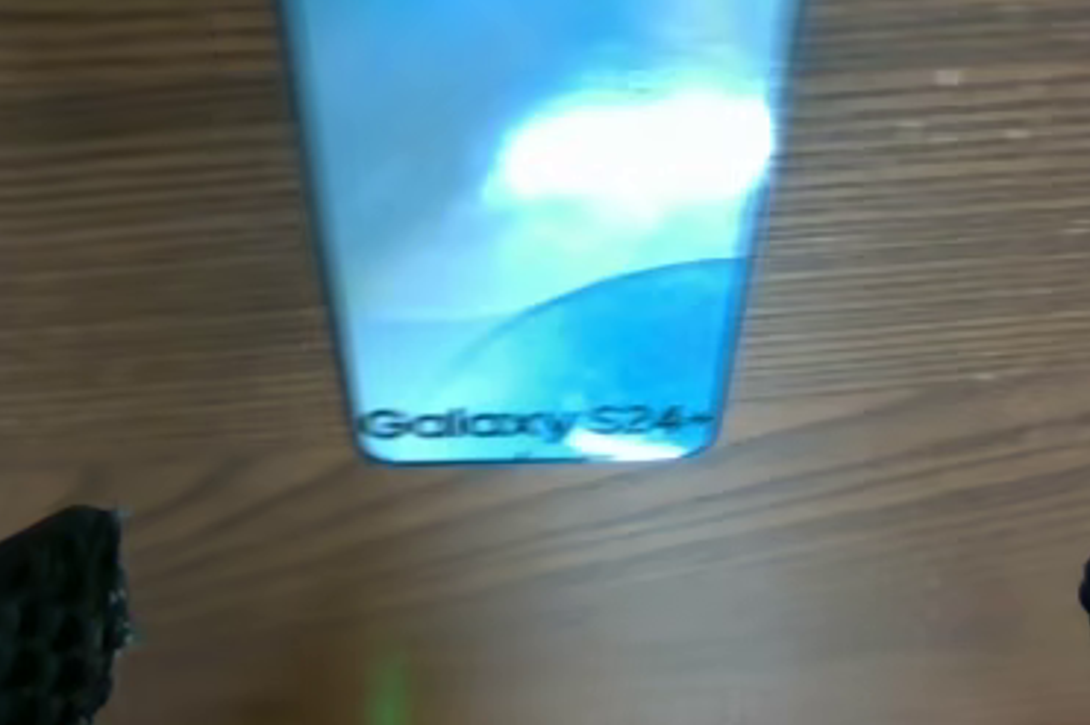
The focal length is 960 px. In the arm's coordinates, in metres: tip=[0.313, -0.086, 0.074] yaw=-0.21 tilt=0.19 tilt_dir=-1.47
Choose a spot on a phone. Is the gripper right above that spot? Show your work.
Phone: at (536, 77)
Spot straight below the gripper: (553, 161)
Error right in the image ≈ -0.002 m
Error up in the image ≈ 0.015 m
Image right, in the arm's axes = (cos(yaw), sin(yaw)) = (cos(-0.21), sin(-0.21)) = (0.978, -0.208)
Image up, in the arm's axes = (-sin(yaw), cos(yaw)) = (0.208, 0.978)
Move = error right × image right + error up × image up = -0.002 × (0.978, -0.208) + 0.015 × (0.208, 0.978) = (0.001, 0.015) m
Goal = tip + move = (0.313, -0.086) + (0.001, 0.015) = (0.314, -0.071) m
Distance to move = √(0.001² + 0.015²) = 0.015 m
Lined up (within 0.02 m)? 0.015 < 0.02, so yes
